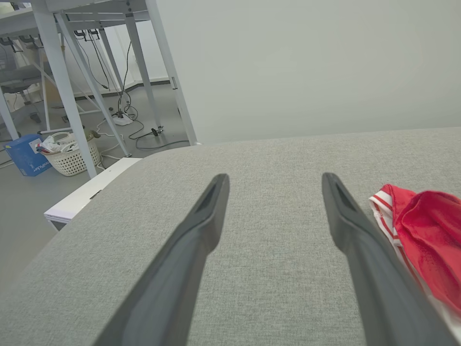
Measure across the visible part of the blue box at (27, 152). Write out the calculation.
True size ≈ 22.5 cm
Edge pixels: (20, 137), (37, 174)
Size in the image = sqrt((37 - 20)^2 + (174 - 137)^2) = 41 px
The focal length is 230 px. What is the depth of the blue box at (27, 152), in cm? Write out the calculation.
Depth = focal length * true size / size in the image = 230 * 22.5 / 41 = 126.2 cm
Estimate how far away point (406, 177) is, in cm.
31.0
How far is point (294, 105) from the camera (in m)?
0.674
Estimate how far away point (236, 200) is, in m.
0.315
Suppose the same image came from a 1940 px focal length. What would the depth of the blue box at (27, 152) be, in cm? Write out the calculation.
Depth = focal length * true size / size in the image = 1940 * 22.5 / 41 = 1064.6 cm
